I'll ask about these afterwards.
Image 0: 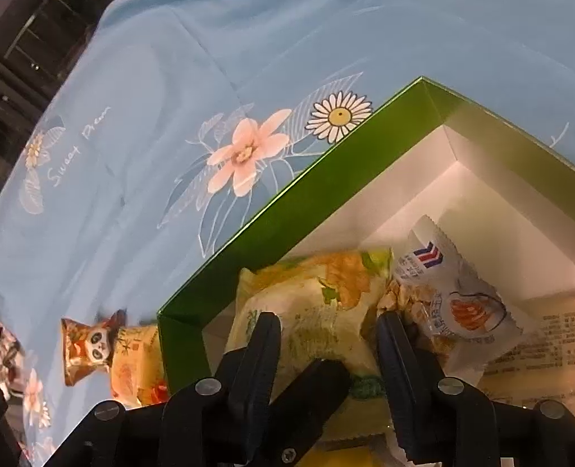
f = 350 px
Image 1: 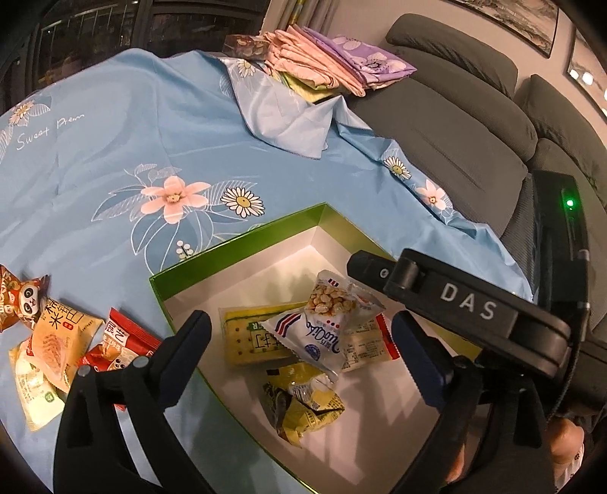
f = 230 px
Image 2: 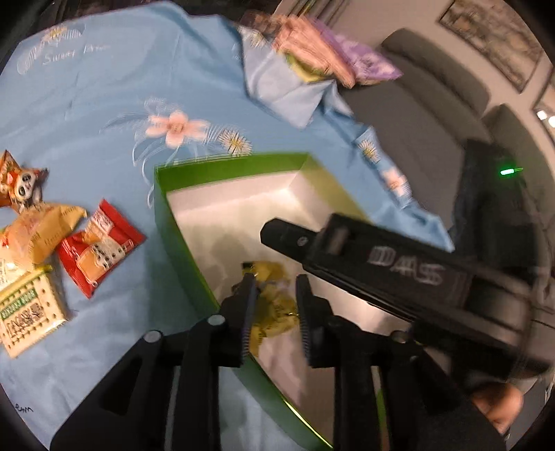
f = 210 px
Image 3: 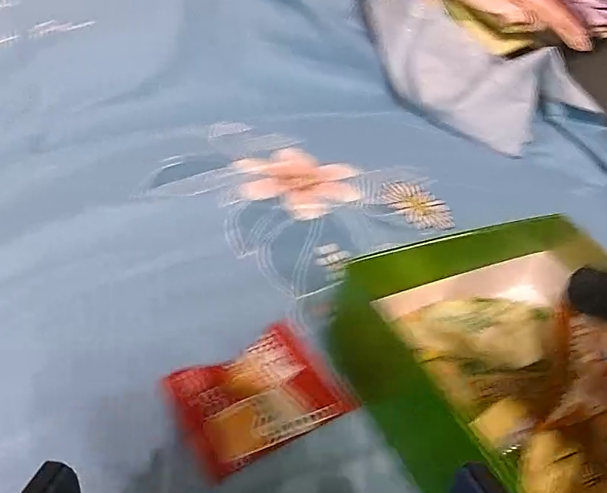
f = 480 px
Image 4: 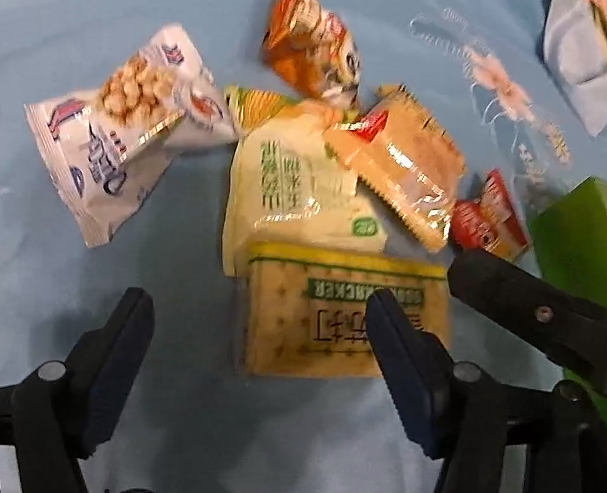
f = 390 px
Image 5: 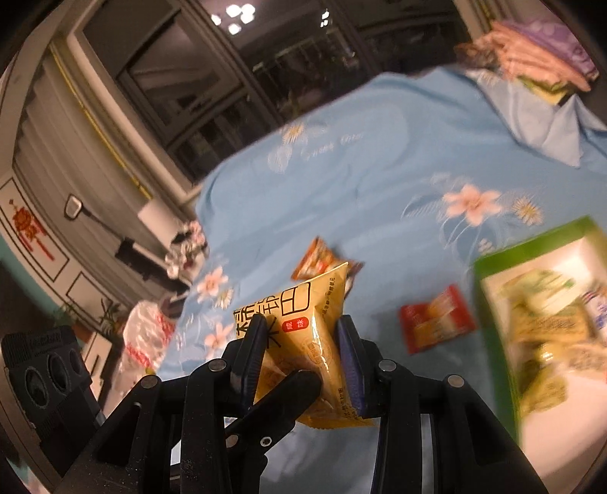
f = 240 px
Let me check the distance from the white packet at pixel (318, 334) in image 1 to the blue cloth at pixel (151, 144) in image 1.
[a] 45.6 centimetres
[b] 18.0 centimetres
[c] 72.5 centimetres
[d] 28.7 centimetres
[a]
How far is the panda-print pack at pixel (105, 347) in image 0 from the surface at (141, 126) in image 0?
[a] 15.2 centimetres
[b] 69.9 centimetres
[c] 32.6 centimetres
[c]
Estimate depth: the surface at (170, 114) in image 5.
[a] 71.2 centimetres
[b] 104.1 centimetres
[b]
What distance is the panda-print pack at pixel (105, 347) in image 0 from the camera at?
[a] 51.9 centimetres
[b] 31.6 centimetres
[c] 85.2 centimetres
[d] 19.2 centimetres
[b]
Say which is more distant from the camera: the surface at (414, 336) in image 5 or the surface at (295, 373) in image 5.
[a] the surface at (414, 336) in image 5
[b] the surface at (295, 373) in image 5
[a]
